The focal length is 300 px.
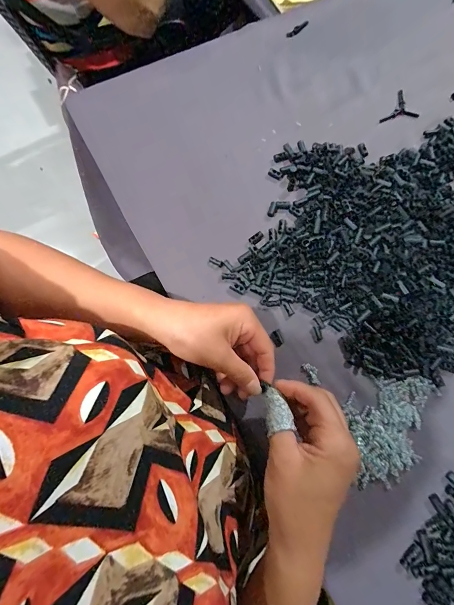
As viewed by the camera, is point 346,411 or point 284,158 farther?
point 284,158

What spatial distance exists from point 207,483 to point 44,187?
3.806 ft

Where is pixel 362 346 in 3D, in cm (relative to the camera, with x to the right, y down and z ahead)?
(15.5, 5.0, 34.2)

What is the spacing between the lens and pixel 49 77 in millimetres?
1173

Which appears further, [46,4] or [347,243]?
[46,4]

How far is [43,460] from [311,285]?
0.987 feet

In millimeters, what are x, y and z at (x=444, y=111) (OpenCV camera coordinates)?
(329, -288, 452)

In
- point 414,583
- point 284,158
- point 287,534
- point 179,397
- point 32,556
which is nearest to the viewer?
point 32,556

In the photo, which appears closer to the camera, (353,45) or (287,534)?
(287,534)

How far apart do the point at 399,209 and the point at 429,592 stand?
409 mm

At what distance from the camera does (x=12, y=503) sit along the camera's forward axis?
0.148 metres

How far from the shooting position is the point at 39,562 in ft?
0.473

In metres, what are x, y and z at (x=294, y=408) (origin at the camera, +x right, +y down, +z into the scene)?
(0.065, 0.101, 0.286)

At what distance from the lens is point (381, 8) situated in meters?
0.492

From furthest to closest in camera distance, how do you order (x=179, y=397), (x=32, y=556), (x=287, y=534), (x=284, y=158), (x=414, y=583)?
1. (x=284, y=158)
2. (x=414, y=583)
3. (x=179, y=397)
4. (x=287, y=534)
5. (x=32, y=556)

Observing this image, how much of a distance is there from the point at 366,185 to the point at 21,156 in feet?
3.922

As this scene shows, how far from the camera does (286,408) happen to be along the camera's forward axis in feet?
0.861

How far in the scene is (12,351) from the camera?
173 millimetres

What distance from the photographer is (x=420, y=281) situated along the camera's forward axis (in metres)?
0.346

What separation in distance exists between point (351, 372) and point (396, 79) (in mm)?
448

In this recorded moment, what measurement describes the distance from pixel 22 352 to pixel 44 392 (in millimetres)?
27

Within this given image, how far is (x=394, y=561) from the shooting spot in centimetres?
30.0

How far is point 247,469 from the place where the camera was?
0.986ft
